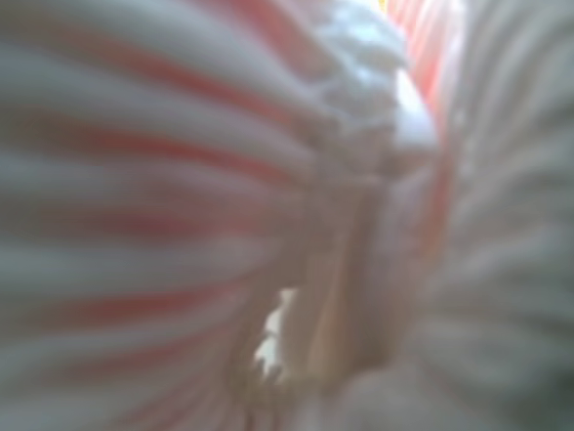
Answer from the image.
How far away does the surface at 34,409 sit from the point where this was shot in millimeters? A rough figure will do. Reply in plain English.
=> Looking through the camera, the surface at 34,409 is about 143 millimetres away.
How far away does the surface at 55,94 sit from the point where this was shot in millimeters? A rough figure will do. Reply in plain English.
=> Looking through the camera, the surface at 55,94 is about 135 millimetres away.
How far away does the surface at 23,134 sit from the point where this was shot in millimeters? A rough figure will do. Reply in plain English.
=> Looking through the camera, the surface at 23,134 is about 132 millimetres away.
How far away does the surface at 564,403 sit from the point where this was shot in millimeters? A rough figure will do. Reply in plain English.
=> Looking through the camera, the surface at 564,403 is about 148 millimetres away.
